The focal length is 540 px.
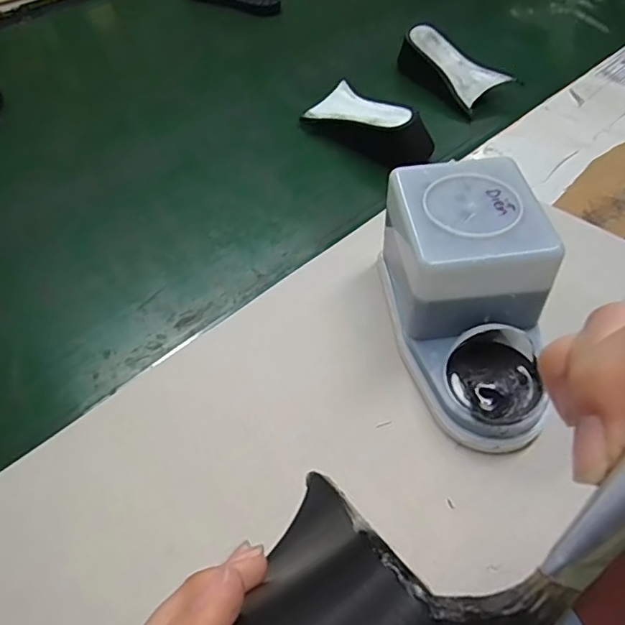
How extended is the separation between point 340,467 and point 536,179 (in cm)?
36.9

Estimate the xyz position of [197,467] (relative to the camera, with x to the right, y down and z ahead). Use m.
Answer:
(-0.078, 0.105, 0.363)

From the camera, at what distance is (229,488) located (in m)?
0.355

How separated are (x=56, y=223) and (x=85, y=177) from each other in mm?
84

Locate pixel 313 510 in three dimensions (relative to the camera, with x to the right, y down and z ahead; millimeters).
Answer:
(0, 84, 227)

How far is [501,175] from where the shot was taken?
1.263ft

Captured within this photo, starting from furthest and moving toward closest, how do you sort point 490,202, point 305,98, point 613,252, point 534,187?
point 305,98 > point 534,187 > point 613,252 > point 490,202

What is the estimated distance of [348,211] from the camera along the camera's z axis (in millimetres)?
538

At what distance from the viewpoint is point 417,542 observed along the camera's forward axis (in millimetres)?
328

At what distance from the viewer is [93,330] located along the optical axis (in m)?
0.461

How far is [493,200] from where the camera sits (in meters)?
0.371

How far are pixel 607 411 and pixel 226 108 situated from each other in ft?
2.205

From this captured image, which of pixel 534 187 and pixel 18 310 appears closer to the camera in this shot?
pixel 18 310

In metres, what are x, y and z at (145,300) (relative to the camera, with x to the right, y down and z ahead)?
(-0.149, -0.011, 0.479)

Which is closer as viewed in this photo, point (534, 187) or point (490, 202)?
point (490, 202)

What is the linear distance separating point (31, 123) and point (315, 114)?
1.223ft

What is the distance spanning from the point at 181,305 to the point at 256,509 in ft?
0.667

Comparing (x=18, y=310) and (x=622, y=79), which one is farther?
(x=622, y=79)

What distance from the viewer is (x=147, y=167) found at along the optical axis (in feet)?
2.007

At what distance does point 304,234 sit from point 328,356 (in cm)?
16.2

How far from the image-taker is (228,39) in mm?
835

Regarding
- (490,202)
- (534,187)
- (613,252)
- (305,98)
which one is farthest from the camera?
(305,98)

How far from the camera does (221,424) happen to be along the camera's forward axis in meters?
0.382
